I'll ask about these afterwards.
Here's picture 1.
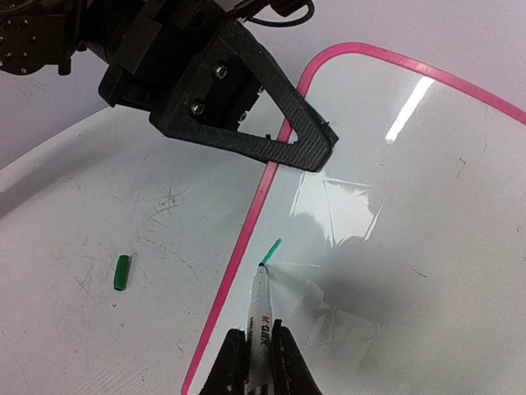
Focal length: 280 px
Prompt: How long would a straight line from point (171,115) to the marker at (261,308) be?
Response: about 3.7 inches

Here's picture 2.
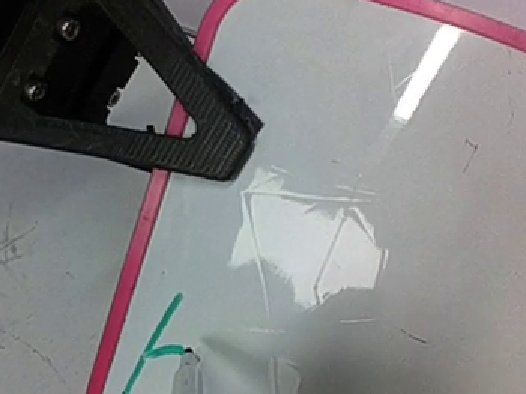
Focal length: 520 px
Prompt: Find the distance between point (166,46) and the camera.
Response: about 5.4 inches

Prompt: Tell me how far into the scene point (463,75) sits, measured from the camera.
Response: about 5.1 inches

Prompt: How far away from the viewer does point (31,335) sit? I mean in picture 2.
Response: about 12.1 inches

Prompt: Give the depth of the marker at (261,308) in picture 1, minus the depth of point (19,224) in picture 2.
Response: -10.8 inches

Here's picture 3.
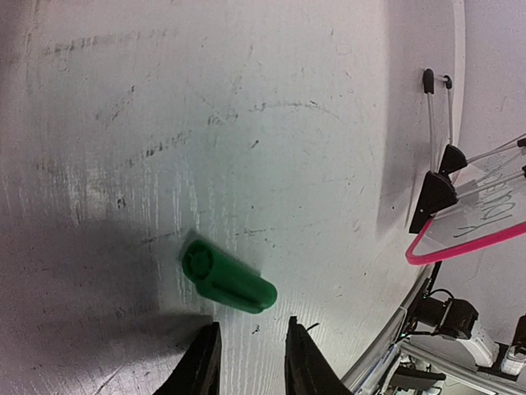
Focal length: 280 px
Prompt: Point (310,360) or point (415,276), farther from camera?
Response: point (415,276)

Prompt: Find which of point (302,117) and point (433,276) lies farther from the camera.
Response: point (433,276)

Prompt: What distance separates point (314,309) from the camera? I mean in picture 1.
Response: about 5.3 inches

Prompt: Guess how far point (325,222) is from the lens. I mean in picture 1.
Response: about 5.0 inches

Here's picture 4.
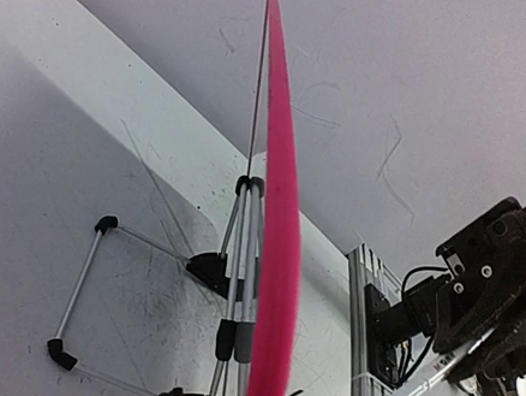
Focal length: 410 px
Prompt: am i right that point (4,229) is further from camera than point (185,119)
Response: no

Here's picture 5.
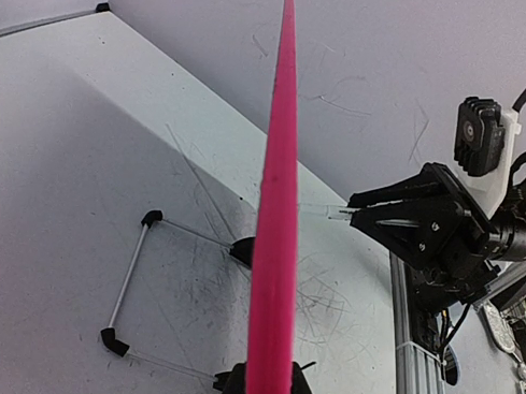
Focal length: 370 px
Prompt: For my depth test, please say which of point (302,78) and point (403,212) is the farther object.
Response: point (302,78)

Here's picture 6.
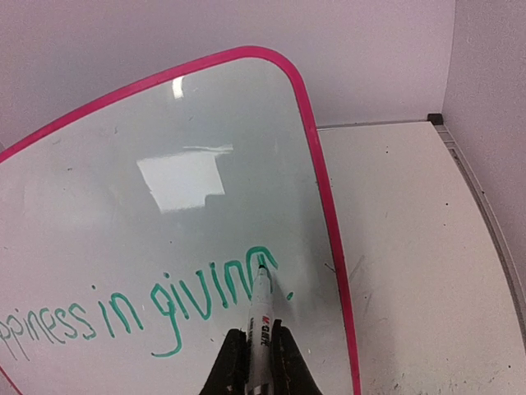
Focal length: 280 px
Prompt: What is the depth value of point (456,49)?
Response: about 13.6 inches

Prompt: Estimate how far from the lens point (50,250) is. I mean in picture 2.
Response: about 14.3 inches

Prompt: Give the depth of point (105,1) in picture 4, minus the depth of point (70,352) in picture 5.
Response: 15.1 inches

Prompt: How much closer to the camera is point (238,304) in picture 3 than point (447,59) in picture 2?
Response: 1.5 inches

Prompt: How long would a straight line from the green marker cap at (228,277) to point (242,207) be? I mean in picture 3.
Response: about 0.9 inches

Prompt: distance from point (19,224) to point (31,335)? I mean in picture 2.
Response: about 4.2 inches

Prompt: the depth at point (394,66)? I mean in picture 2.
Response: about 5.3 inches

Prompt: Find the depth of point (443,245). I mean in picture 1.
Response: about 4.1 inches

